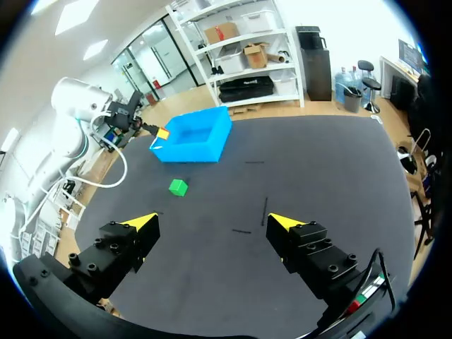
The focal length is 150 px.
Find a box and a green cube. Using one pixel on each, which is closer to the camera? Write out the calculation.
Box: pixel (194, 136), depth ≈ 51.5 cm
Green cube: pixel (178, 186), depth ≈ 34.9 cm
Compare the depths: 34.9 < 51.5
Answer: green cube
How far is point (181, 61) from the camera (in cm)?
304.4
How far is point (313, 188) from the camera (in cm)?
24.6
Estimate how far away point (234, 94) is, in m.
1.766
